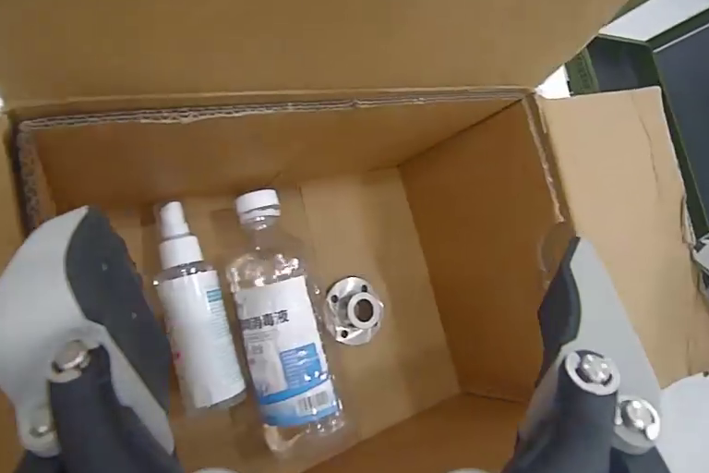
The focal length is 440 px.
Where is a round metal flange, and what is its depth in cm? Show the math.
Location: (351, 302)
Edges: (354, 276), (354, 345)
Apparent size = 345 - 276 = 69 px
Physical size ≈ 5.5 cm
Distance from the camera = focal length * physical size / apparent size = 440 * 5.5 / 69 = 35.1 cm
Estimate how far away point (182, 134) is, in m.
0.205
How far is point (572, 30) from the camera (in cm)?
25.1
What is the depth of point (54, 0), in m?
0.124
